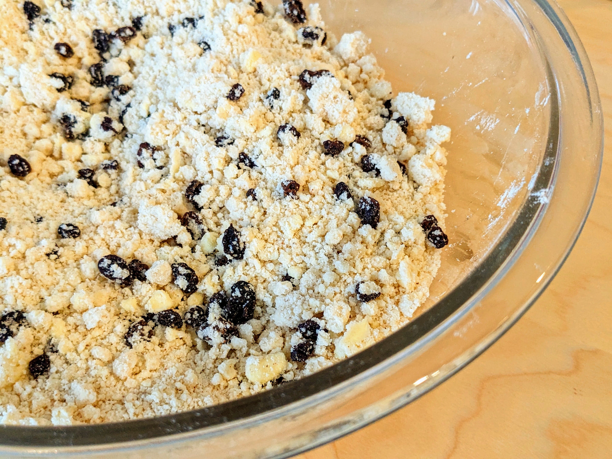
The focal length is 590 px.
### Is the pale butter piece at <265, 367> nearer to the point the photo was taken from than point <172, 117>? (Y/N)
Y

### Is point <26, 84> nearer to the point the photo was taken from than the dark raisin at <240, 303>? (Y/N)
N

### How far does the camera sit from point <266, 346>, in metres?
It's roughly 0.155 metres from the lens.

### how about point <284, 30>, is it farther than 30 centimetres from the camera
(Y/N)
N

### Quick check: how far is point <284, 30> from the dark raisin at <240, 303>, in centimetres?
Approximately 10.0 centimetres.

